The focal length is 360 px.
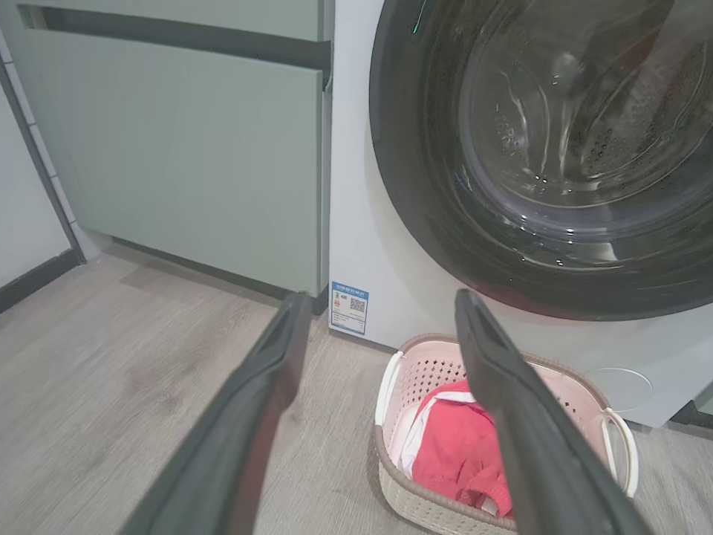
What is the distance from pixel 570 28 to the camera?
1.158 feet

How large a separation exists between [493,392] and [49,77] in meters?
0.86

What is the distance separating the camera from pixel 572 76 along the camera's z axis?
37.8cm

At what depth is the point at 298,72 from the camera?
47.8cm

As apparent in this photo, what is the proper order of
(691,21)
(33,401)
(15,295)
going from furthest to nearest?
(15,295)
(33,401)
(691,21)

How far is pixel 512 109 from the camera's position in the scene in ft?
1.39

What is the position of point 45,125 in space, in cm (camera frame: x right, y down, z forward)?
(-57.4, -26.2, 71.6)

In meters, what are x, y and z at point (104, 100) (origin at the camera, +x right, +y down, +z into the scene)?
(-0.409, -0.272, 0.629)

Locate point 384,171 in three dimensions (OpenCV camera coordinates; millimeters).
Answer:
(35, -120, 458)

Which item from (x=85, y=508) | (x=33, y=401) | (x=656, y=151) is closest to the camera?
(x=656, y=151)

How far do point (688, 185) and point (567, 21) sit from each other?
22.9 cm

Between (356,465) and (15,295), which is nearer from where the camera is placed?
(356,465)

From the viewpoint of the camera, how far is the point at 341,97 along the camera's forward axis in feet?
1.51

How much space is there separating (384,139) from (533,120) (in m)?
0.18

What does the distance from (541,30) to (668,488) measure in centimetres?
69.6

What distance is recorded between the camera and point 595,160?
16.23 inches

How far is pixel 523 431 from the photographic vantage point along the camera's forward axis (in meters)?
0.06

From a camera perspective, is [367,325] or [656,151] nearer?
[656,151]

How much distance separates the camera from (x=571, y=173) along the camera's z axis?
431 mm

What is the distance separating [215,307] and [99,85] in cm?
43.7

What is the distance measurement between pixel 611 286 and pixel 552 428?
450 millimetres

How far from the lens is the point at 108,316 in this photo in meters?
0.78

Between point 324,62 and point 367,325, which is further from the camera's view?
point 367,325
